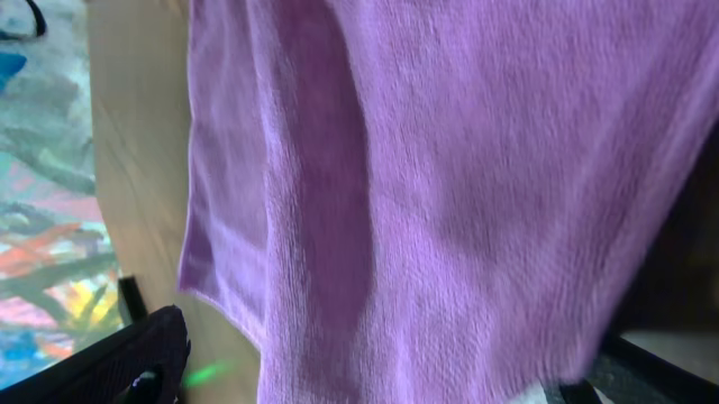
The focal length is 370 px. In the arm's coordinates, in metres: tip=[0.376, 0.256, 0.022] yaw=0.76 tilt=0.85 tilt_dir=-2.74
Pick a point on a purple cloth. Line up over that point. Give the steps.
Purple cloth: pixel (445, 145)
Spot straight below the gripper: (435, 295)
Error right in the picture ≈ 0.000 m
Error up in the picture ≈ 0.048 m
Picture right, in the arm's axes = (cos(yaw), sin(yaw)) = (cos(0.76), sin(0.76)) = (0.725, 0.689)
Picture up, in the arm's axes = (-sin(yaw), cos(yaw)) = (-0.689, 0.725)
Move = error right · picture right + error up · picture up = 0.000 · (0.725, 0.689) + 0.048 · (-0.689, 0.725) = (-0.033, 0.035) m
Goal = tip + move = (0.376, 0.256) + (-0.033, 0.035) = (0.343, 0.291) m
Distance to move = √((-0.033)² + 0.035²) = 0.048 m
Already lined up (within 0.02 m)? 0.048 ≥ 0.02, so no
